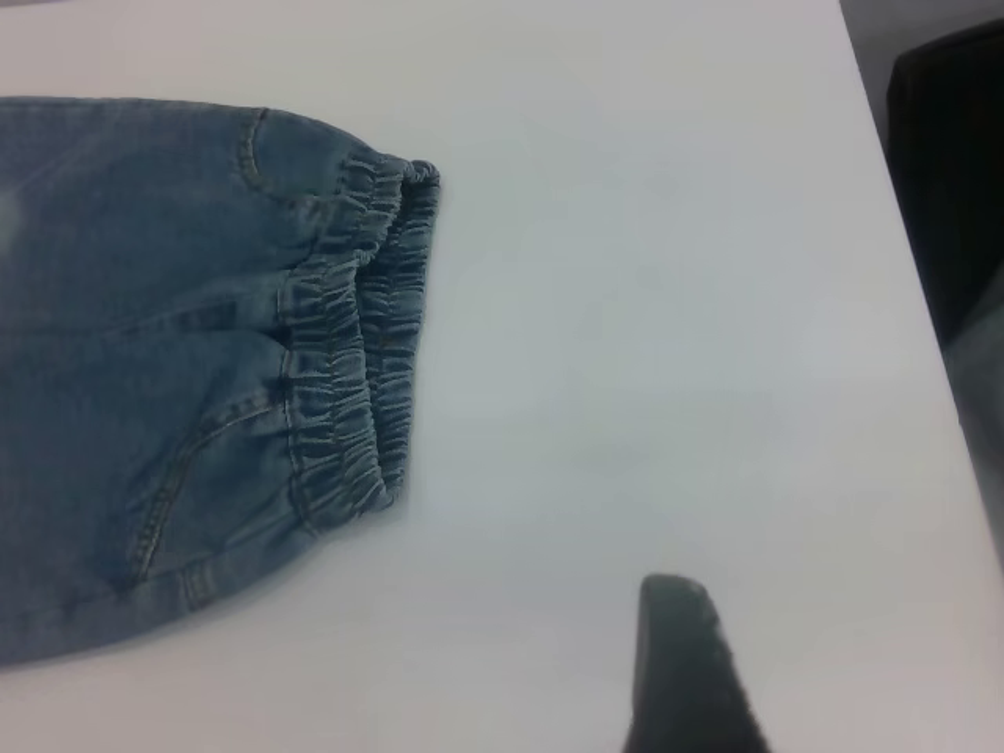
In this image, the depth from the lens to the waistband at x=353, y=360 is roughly 19.0 in.
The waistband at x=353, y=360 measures 2.6 in across.
